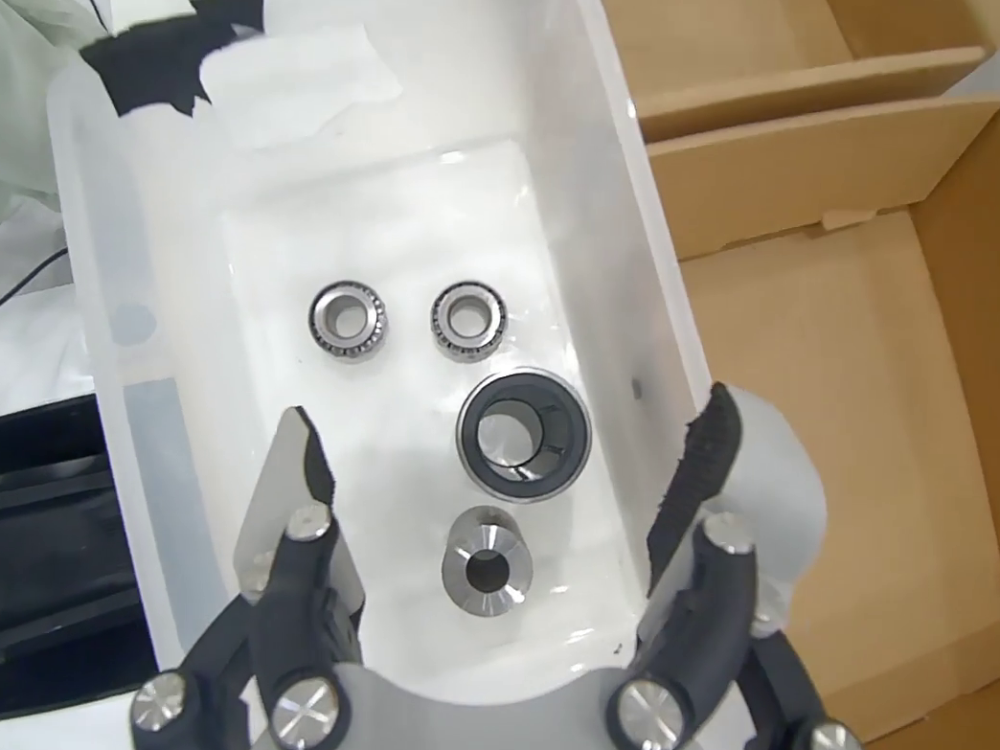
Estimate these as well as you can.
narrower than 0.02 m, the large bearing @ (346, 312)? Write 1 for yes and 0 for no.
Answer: 0
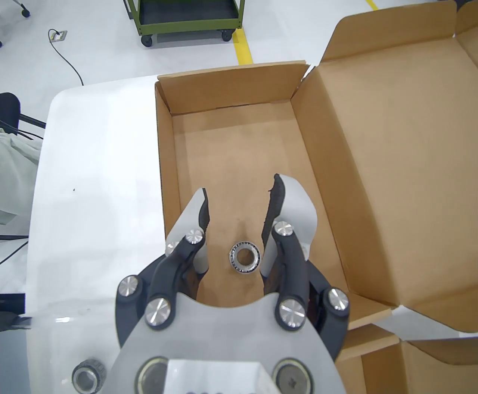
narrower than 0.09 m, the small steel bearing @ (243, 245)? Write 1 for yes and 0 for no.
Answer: 1
